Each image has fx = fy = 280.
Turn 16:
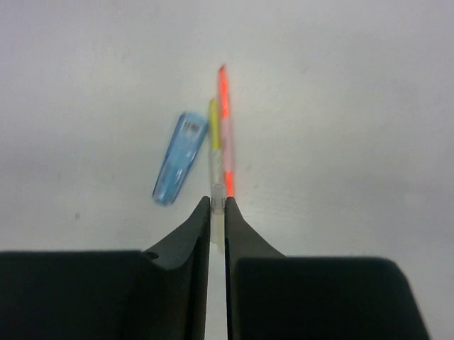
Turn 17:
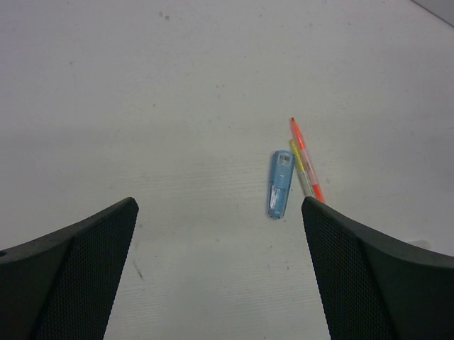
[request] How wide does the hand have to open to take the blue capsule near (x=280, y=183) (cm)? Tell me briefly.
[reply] The blue capsule near (x=280, y=183): about 2.5 cm.
